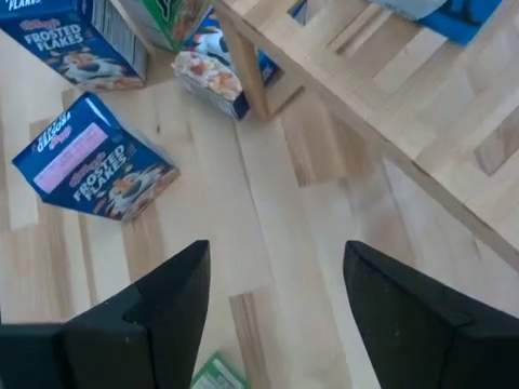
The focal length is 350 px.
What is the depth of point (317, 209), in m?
0.315
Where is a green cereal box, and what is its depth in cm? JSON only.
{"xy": [167, 19], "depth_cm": 31.6}
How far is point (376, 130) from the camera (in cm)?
15.4
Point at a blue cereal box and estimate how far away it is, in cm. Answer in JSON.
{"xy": [94, 168], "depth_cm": 24.2}
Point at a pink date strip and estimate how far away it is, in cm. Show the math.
Position in the image: (89, 139)
Endpoints: (39, 187), (101, 128)
Size in the image = √((101 - 39)² + (187 - 128)²) = 86 px
Real size ≈ 5.4 cm
Depth = focal length × real size / size in the image = 350 × 5.4 / 86 = 22.0 cm
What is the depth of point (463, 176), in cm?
14.5
